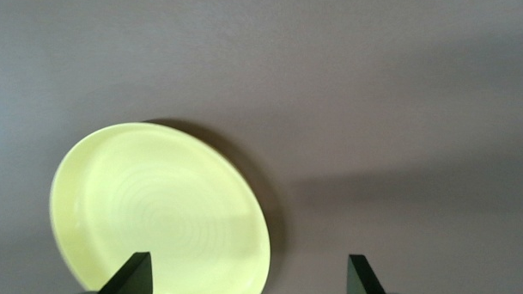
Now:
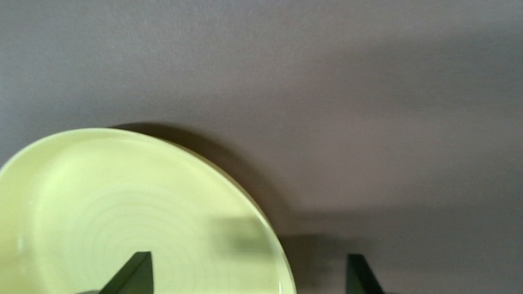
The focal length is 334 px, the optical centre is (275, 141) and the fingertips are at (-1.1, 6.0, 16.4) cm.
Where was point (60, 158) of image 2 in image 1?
[102, 149]
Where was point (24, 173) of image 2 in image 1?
[77, 161]
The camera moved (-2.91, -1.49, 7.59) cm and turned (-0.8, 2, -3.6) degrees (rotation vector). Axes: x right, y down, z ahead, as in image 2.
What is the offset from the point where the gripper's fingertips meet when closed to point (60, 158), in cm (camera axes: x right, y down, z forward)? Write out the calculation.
Same point in image 1: (102, 149)
Lens distortion: small
Corrected for the turn = (102, 149) rotated by (0.8, -2, 3.6) degrees = (87, 133)
Shift in x = 87 - 60 = 27 px
Pixels from centre = 87 - 275 = -188 px
Depth = (focal length * move right - pixels from centre * move ahead) / shift = (334 * (-2.91) - (-188) * 7.59) / 27 = (-971.94 - (-1426.92)) / 27 = 454.98 / 27 = 16.9 cm
Right of the camera ≈ -11.0 cm
Down from the camera ≈ 0.9 cm
Offset = (right, down, depth) - fingertips = (-11.0, 0.9, 16.9) - (-1.1, 6.0, 16.4) = (-9.9, -5.1, 0.5) cm
Between the fingers? no
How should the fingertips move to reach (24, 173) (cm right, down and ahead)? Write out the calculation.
Same point in image 1: (77, 161)
Lens distortion: small
Corrected for the turn = (77, 161) rotated by (0.8, -2, 3.6) degrees = (60, 144)
Shift in x = 60 - 24 = 36 px
Pixels from centre = 60 - 275 = -215 px
Depth = (focal length * move right - pixels from centre * move ahead) / shift = (334 * (-2.91) - (-215) * 7.59) / 36 = (-971.94 - (-1631.85)) / 36 = 659.91 / 36 = 18.3 cm
Right of the camera ≈ -13.9 cm
Down from the camera ≈ 1.8 cm
Offset = (right, down, depth) - fingertips = (-13.9, 1.8, 18.3) - (-1.1, 6.0, 16.4) = (-12.8, -4.2, 1.9) cm
Between the fingers? no
